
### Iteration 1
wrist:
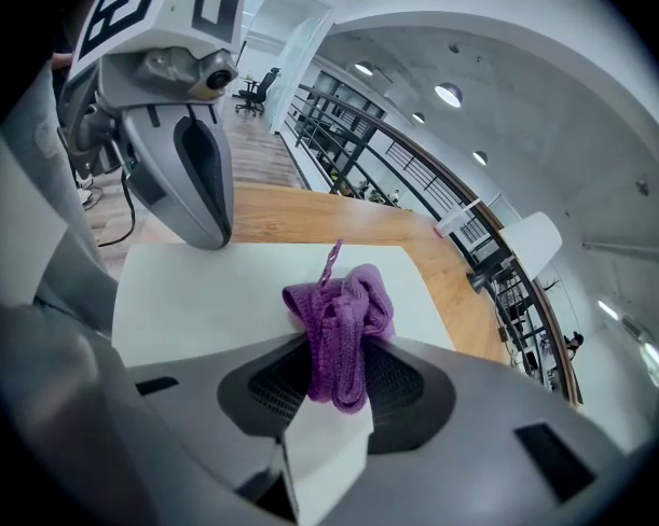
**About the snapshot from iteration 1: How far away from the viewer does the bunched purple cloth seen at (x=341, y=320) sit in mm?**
96 millimetres

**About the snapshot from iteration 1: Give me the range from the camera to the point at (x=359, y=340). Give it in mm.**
96 millimetres


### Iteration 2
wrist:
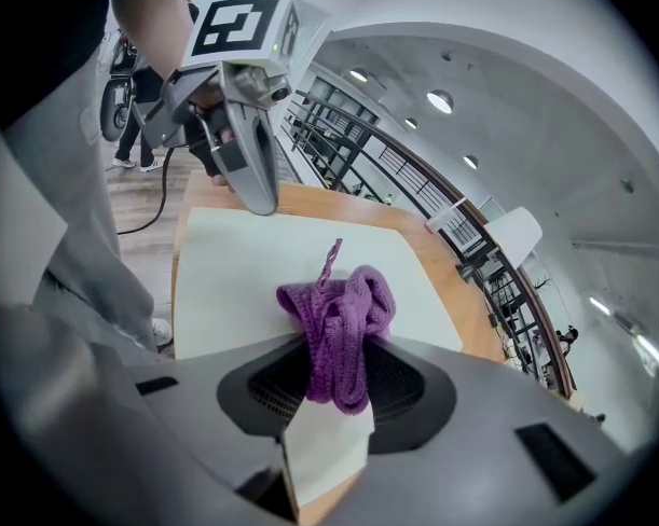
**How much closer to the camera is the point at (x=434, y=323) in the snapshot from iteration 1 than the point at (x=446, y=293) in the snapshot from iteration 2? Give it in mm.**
217 millimetres

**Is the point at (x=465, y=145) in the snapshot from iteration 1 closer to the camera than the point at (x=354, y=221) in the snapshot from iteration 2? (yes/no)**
no

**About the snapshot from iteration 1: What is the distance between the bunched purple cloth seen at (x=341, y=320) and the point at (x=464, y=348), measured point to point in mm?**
386 millimetres

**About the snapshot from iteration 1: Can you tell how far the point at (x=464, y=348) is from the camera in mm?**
280 millimetres

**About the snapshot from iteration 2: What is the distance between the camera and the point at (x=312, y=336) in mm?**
101 millimetres

